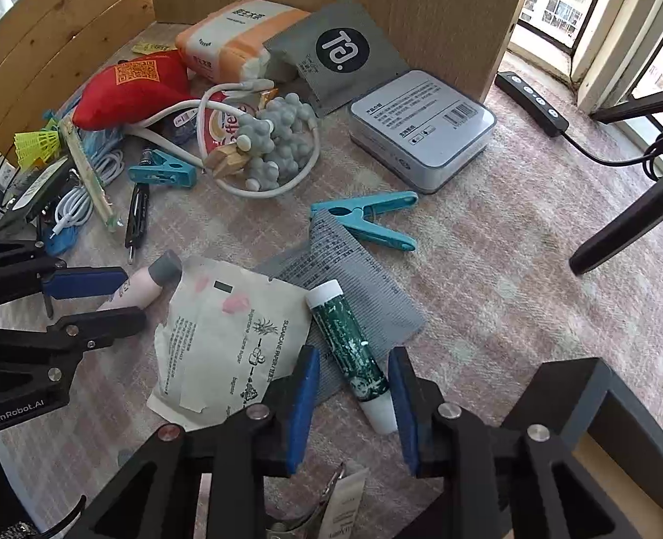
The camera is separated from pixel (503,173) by 15 cm.
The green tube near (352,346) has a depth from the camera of 11 cm.
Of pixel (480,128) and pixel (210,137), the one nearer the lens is pixel (480,128).
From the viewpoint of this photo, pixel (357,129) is 15 cm away.
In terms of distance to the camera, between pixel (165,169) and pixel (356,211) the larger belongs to pixel (165,169).
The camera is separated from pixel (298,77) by 17 cm.
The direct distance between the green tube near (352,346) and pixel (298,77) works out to 17 cm.
